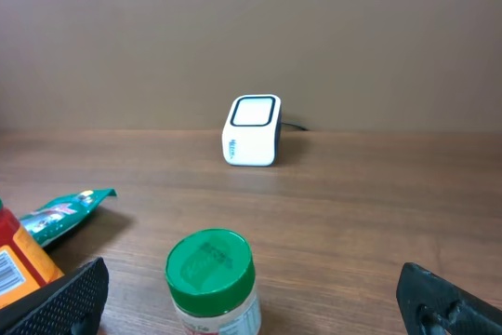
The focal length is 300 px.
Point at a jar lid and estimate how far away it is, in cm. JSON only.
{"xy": [209, 271], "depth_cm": 21.3}
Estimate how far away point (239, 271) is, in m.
0.211
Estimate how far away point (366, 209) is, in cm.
39.0
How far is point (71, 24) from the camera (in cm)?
65.5
